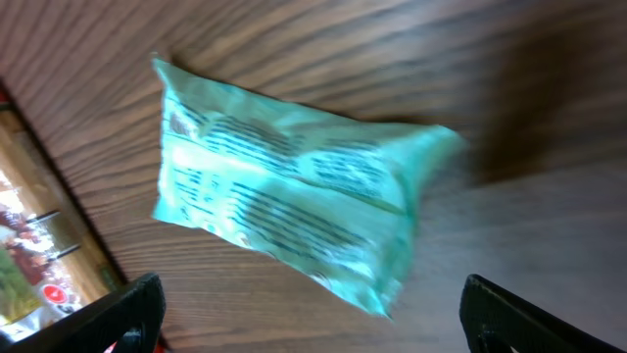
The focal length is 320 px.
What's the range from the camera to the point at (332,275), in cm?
Approximately 11.9 centimeters

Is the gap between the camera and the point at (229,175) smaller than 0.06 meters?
No

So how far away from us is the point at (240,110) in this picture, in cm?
Approximately 13.1 centimeters

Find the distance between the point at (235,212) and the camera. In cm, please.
Approximately 13.0 centimeters

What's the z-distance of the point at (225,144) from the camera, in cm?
Approximately 12.5 centimeters

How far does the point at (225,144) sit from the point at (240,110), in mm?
Approximately 16 millimeters

